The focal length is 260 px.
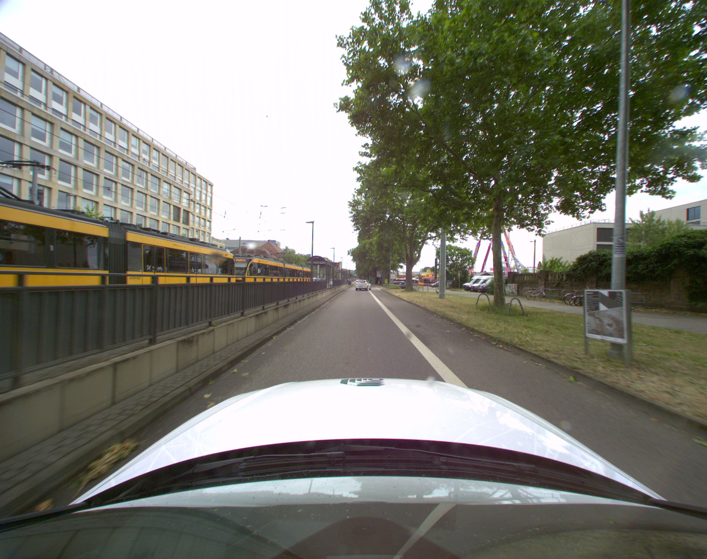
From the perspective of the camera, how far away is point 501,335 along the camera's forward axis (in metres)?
6.34

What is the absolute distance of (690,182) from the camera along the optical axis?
9.66 metres

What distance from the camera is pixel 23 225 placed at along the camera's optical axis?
27.5ft

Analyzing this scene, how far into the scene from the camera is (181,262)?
53.7 feet

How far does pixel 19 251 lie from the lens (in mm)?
8480

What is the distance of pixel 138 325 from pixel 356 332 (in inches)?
204

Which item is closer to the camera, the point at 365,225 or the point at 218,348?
the point at 218,348

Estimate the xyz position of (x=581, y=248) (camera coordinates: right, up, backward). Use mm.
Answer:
(47382, 6244, -56194)

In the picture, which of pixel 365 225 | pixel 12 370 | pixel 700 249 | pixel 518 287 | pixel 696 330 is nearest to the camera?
pixel 12 370

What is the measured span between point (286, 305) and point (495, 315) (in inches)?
321

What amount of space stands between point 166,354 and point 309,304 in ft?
35.5

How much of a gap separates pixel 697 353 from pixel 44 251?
17822 millimetres

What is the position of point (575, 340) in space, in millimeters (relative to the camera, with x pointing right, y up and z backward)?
(4958, -1410, -6049)

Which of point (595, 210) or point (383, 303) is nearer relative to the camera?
point (595, 210)

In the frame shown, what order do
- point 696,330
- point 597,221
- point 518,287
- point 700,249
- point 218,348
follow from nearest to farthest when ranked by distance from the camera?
point 218,348 → point 696,330 → point 700,249 → point 518,287 → point 597,221

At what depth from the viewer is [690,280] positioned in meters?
12.3

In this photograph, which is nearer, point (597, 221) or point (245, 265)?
point (245, 265)

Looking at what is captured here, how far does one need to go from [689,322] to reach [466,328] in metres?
8.37

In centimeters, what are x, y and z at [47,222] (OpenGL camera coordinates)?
(-1066, 187, -908)

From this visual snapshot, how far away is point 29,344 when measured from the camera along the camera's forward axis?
2.27m

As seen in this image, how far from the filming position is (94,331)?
286 cm

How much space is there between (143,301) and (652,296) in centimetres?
2104

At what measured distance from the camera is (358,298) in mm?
21223
